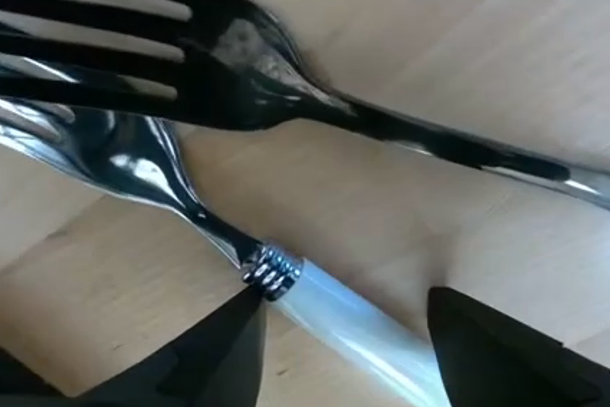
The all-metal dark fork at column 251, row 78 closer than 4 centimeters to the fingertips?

No.

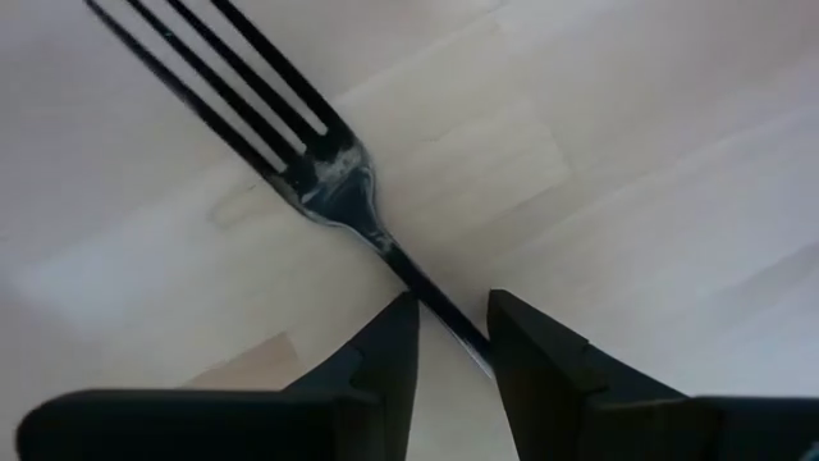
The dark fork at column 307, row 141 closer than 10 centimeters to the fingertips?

Yes.

